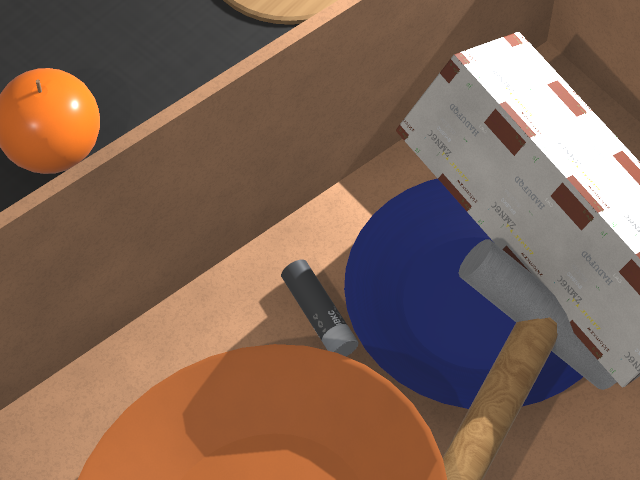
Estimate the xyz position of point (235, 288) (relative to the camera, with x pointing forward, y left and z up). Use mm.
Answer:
(1049, 52, -30)

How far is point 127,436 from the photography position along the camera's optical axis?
3.175ft

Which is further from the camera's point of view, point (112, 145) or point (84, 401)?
point (84, 401)

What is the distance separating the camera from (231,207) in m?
1.021

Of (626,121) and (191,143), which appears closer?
(191,143)

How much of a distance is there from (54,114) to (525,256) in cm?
30.6

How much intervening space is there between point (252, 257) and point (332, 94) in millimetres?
121

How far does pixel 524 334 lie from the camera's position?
0.953m

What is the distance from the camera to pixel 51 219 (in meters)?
0.899

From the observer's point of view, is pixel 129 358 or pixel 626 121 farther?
pixel 626 121

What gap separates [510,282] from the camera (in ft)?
3.109

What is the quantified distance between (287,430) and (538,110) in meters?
0.231

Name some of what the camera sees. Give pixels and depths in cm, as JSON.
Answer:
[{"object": "battery", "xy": [319, 308], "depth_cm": 102.1}]

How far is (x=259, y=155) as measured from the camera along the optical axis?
1.000 meters

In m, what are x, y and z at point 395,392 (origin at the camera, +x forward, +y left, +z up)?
(0.934, -0.041, -0.084)

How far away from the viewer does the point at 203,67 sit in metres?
1.146

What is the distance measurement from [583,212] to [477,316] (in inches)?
5.00

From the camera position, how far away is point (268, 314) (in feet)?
3.409
